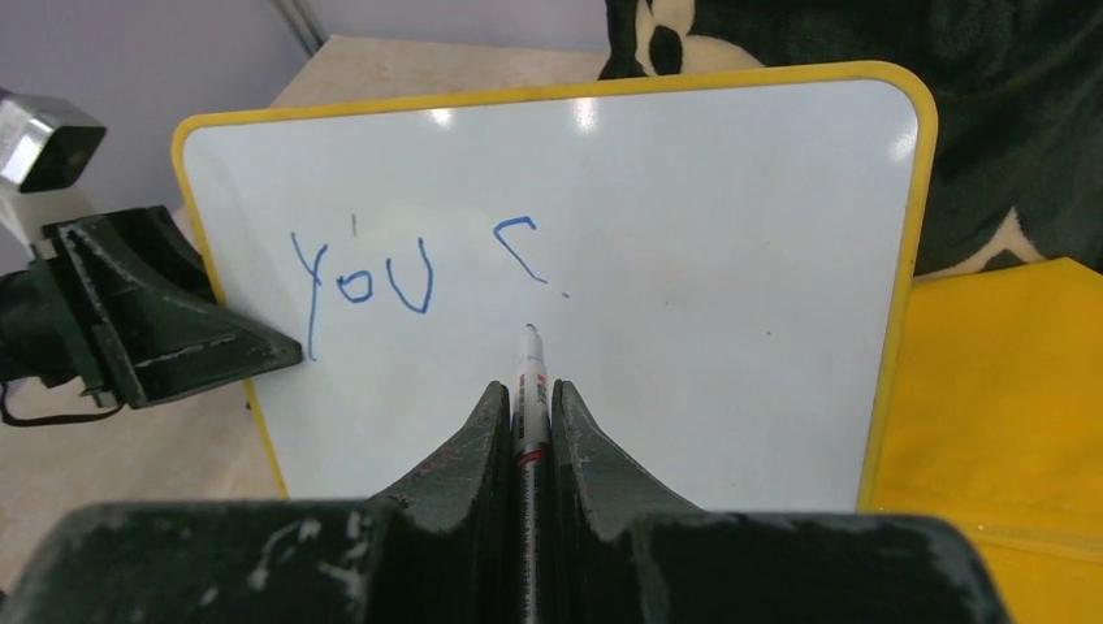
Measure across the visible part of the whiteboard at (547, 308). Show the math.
Physical size ≈ 31.3 cm
Edges: (274, 328), (907, 282)
Size in the image = √((907 - 274)² + (328 - 282)²) = 635 px
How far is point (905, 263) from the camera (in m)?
0.22
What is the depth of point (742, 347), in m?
0.25
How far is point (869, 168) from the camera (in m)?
0.21
